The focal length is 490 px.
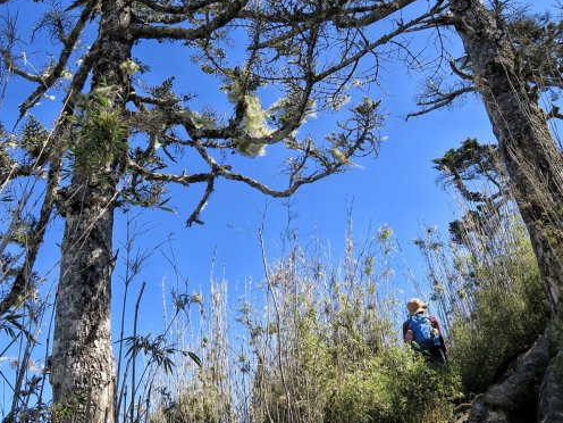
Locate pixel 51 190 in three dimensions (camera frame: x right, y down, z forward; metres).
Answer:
(-1.23, -0.11, 2.63)

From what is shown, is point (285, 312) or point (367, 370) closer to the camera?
point (285, 312)

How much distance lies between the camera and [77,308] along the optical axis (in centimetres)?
287

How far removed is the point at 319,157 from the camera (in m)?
4.03

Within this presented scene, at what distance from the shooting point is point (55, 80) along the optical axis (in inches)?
161

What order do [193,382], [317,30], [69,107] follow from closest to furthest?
[317,30]
[69,107]
[193,382]

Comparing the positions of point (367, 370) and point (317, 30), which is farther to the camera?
point (367, 370)

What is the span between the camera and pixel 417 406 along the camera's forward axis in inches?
128

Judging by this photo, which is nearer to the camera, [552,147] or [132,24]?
[552,147]

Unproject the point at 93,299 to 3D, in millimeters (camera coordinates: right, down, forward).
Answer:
(-1113, 521, 2923)

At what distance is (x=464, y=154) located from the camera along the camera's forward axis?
766cm

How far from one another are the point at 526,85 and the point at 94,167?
11.5ft

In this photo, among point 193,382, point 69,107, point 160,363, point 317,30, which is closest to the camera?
point 160,363

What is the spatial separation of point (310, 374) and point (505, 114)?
251 cm

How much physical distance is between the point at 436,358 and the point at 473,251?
1.36 metres

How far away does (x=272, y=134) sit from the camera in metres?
3.77

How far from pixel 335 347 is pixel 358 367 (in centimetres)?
23

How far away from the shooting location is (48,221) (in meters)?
1.54

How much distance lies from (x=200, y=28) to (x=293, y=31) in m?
1.20

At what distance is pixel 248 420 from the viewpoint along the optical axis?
236 centimetres

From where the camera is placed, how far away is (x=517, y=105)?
379cm

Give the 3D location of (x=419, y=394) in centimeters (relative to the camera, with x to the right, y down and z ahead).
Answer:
(91, 120, 324)

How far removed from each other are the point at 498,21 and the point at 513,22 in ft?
0.93
